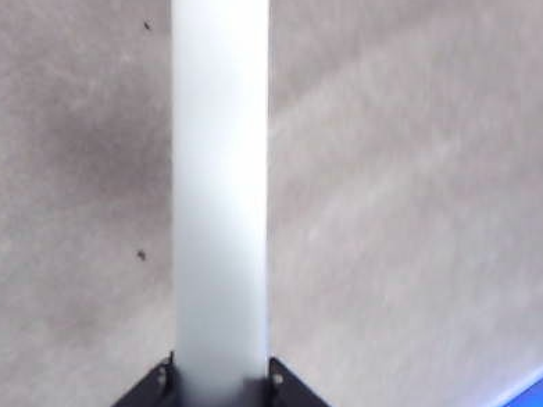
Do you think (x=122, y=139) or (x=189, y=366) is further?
(x=122, y=139)

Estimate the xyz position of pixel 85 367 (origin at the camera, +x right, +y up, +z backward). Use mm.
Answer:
(-85, -75, -279)

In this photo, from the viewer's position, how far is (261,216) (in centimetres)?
11.3

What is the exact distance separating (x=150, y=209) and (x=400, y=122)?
0.434ft

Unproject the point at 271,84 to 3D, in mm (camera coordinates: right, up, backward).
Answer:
(0, 60, -326)

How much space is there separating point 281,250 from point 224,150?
19.6 cm

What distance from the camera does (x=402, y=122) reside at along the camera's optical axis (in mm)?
327

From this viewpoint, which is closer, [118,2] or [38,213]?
[38,213]

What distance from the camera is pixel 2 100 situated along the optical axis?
31.0 cm

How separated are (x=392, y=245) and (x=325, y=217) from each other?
0.113ft

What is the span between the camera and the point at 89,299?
288mm

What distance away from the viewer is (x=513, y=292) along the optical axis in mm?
308

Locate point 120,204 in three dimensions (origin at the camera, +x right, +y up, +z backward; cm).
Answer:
(-7.3, -0.1, -30.1)

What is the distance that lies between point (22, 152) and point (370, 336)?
19.0 centimetres

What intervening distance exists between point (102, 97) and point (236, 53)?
0.22m

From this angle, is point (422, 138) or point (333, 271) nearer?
point (333, 271)

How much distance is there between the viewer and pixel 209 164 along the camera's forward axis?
0.364ft

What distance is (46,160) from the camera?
0.30 meters

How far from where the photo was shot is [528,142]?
330 millimetres

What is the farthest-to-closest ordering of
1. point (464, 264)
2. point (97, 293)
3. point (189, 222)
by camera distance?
1. point (464, 264)
2. point (97, 293)
3. point (189, 222)

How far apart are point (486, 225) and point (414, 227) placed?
0.04 meters

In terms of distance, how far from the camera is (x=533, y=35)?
0.35 m

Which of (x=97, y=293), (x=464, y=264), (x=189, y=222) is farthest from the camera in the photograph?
(x=464, y=264)
